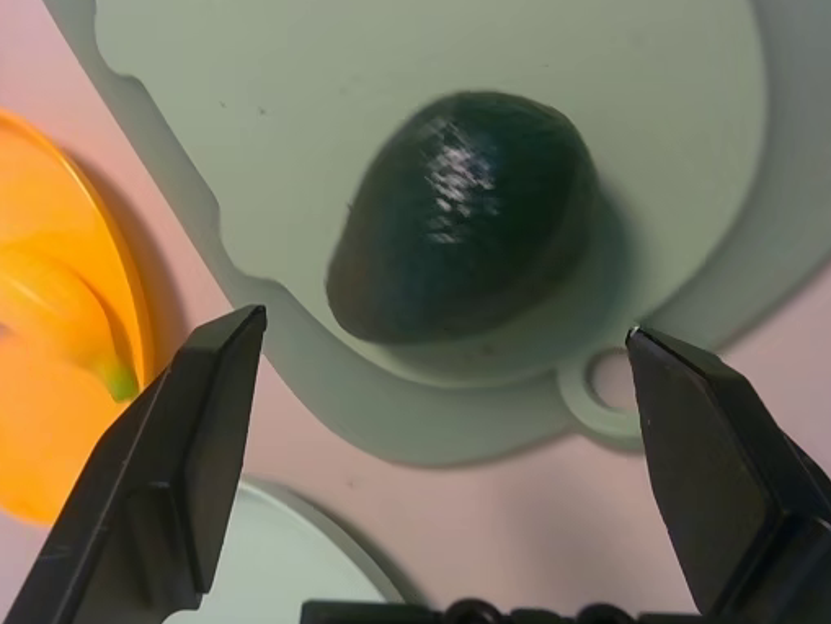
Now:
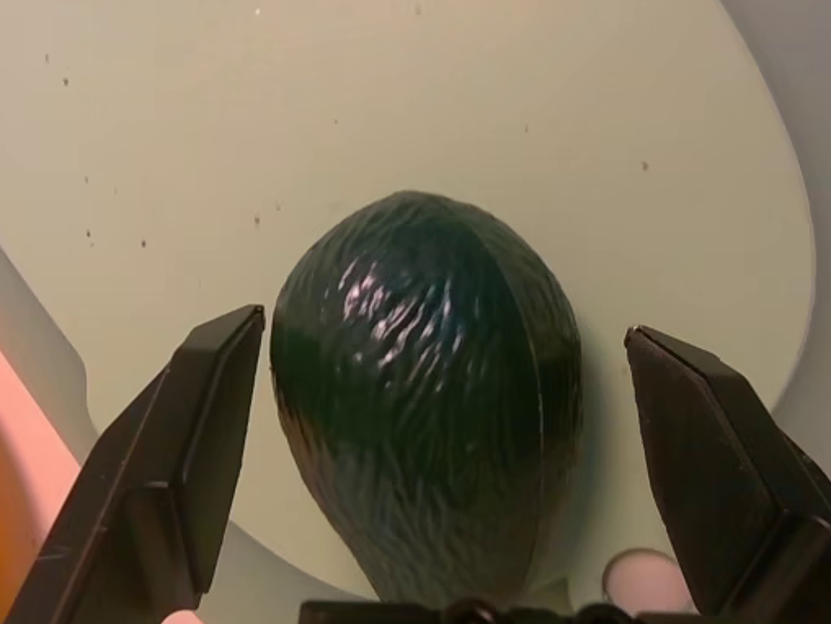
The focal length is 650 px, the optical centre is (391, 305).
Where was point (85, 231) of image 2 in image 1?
[223, 103]
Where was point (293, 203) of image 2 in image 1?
[373, 78]
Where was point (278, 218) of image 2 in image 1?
[361, 90]
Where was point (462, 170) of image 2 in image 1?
[500, 50]
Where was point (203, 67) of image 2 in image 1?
out of view
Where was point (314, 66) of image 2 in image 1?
out of view
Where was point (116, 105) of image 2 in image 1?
[246, 3]
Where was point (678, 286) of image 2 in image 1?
[661, 142]
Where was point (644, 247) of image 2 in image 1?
[637, 110]
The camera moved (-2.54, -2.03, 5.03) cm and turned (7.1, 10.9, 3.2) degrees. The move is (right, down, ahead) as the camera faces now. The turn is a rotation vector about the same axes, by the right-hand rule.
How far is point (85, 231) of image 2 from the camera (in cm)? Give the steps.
Match in image 1: (223, 103)
Lens distortion: small
With the camera's turn undone = (223, 103) rotated by (-7.1, -10.9, -3.2) degrees = (80, 191)
Parallax in y = 191 - 231 = -40 px
Pixels from centre = 191 - 305 = -114 px
Depth = (focal length * move down - pixels from centre * move ahead) / parallax = (650 * (-2.03) - (-114) * 5.03) / (-40) = (-1319.5 - (-573.42)) / (-40) = -746.08 / (-40) = 18.7 cm
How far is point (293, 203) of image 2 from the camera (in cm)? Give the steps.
Match in image 1: (373, 78)
Lens distortion: small
With the camera's turn undone = (373, 78) rotated by (-7.1, -10.9, -3.2) degrees = (239, 166)
Parallax in x = 239 - 293 = -54 px
Pixels from centre = 239 - 391 = -152 px
Depth = (focal length * move right - pixels from centre * move ahead) / parallax = (650 * (-2.54) - (-152) * 5.03) / (-54) = (-1651 - (-764.56)) / (-54) = -886.44 / (-54) = 16.4 cm
